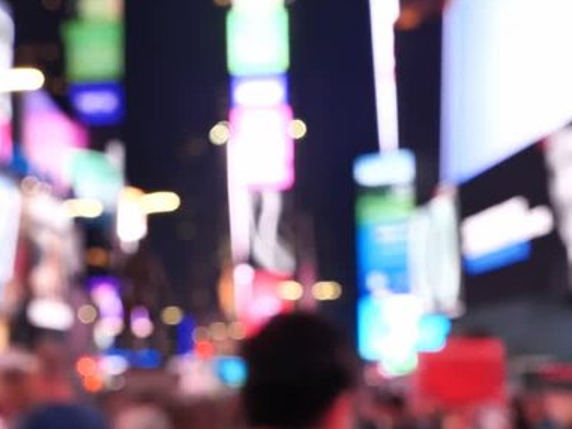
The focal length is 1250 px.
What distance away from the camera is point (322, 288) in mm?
56678

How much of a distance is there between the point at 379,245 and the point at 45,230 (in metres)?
19.1

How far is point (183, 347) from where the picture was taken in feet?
202

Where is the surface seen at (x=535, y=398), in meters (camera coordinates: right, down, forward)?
(2.67, 1.97, 13.60)

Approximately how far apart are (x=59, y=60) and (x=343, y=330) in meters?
58.6

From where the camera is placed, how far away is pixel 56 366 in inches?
271

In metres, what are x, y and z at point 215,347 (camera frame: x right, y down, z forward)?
(-2.79, 5.25, 49.28)

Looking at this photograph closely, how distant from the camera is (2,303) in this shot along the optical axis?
2084cm

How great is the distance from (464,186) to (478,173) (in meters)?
0.95

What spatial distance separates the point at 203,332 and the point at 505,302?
4788cm

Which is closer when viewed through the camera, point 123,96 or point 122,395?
point 122,395

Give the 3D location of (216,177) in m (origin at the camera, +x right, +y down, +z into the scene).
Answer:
(-3.50, -1.87, 63.24)

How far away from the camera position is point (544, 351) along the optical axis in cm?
1411

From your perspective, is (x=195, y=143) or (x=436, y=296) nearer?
(x=436, y=296)

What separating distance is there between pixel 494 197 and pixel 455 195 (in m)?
2.76

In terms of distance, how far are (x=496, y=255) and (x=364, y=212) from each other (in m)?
28.7

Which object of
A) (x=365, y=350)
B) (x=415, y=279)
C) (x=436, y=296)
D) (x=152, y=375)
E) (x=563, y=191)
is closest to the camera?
(x=152, y=375)

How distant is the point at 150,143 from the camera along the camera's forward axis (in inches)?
2247

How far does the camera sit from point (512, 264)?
14.7 m

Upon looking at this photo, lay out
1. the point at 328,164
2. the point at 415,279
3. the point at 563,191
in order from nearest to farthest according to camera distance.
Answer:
1. the point at 563,191
2. the point at 415,279
3. the point at 328,164

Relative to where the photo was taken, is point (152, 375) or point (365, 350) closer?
point (152, 375)

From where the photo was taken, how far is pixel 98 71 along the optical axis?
43.0 m

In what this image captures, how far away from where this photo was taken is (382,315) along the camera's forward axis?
3983cm
